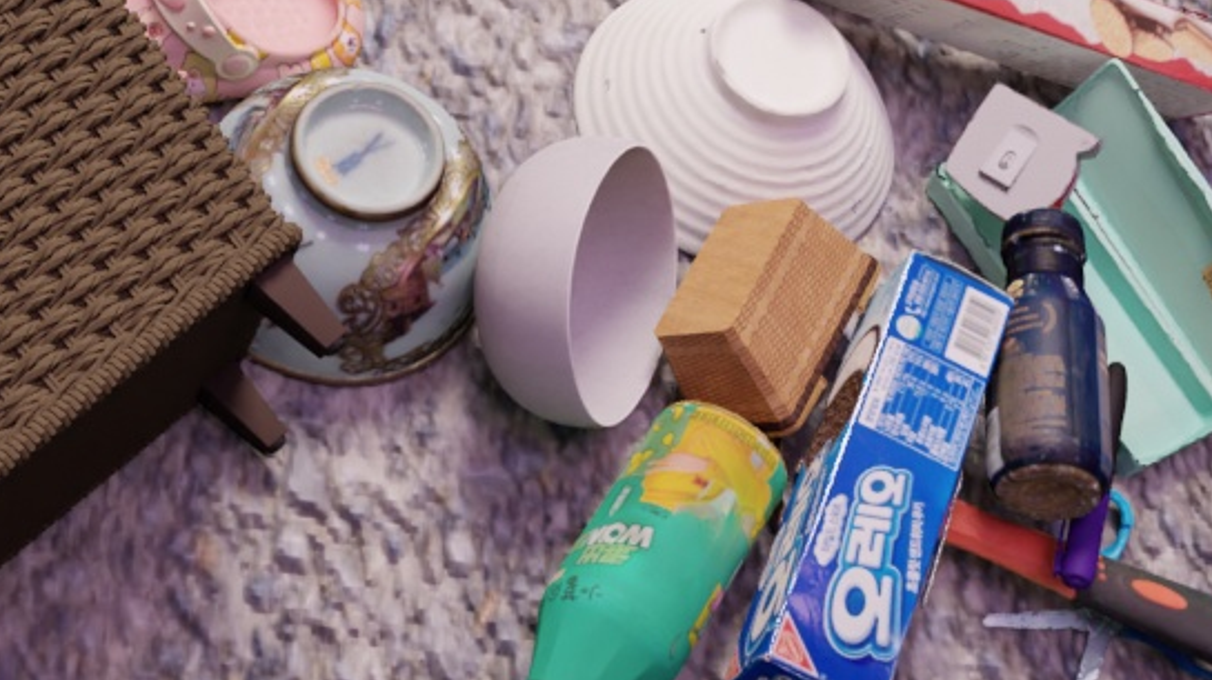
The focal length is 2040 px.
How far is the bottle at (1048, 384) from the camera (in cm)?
97.6
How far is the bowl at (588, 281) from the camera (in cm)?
95.2
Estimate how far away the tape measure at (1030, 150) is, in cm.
104.3
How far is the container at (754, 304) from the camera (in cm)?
98.0
